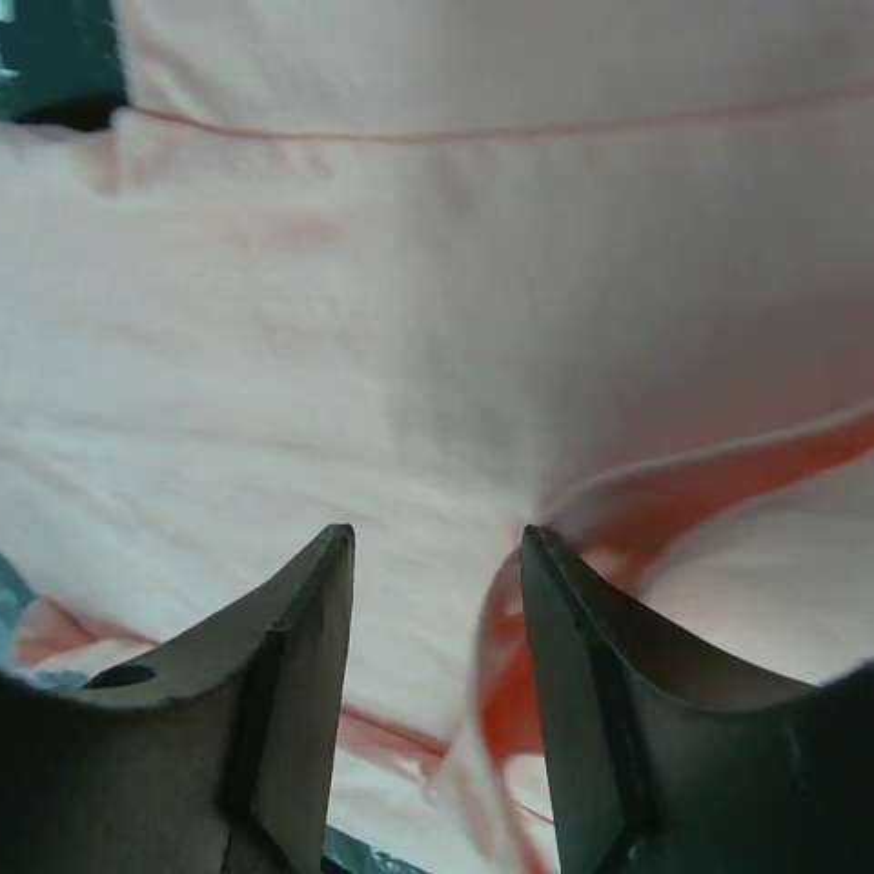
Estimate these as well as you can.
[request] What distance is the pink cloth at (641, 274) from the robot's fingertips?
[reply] 6.9 cm
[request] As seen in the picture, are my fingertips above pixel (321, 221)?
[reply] no
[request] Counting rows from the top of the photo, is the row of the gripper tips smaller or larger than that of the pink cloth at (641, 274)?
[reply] larger
